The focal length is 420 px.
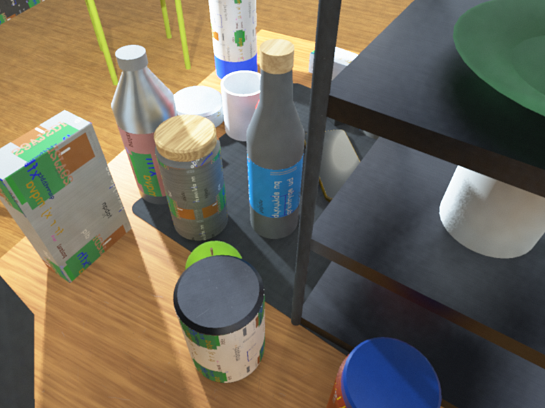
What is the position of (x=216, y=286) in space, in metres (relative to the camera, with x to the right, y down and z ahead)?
(-0.046, 0.067, 0.339)

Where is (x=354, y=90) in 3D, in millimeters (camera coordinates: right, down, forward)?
(46, -64, 234)

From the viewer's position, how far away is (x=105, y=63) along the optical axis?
2.255m

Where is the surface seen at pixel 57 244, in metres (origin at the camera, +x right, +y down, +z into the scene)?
(-0.220, 0.042, 0.426)

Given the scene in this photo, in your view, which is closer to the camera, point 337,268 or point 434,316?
point 434,316

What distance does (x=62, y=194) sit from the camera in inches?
15.96

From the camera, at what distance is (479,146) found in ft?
0.662

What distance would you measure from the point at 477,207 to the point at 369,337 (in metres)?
0.179

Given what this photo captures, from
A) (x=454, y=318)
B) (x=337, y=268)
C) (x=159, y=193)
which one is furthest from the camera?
(x=159, y=193)

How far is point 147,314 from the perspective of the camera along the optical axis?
0.441 metres

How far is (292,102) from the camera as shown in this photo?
396 mm

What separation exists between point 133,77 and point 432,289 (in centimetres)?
34.9

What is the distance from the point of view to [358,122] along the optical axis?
0.759ft

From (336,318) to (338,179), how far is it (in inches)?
8.32

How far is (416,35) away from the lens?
279 mm

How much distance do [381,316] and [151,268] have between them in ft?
0.850

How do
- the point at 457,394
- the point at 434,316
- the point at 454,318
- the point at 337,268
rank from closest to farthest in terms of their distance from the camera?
1. the point at 454,318
2. the point at 457,394
3. the point at 434,316
4. the point at 337,268

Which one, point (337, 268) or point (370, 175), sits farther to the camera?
point (337, 268)

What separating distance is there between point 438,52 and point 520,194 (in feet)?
0.345

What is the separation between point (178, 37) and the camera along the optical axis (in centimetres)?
246.2

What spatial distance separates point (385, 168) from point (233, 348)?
0.206 meters

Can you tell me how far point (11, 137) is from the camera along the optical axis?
1824 millimetres
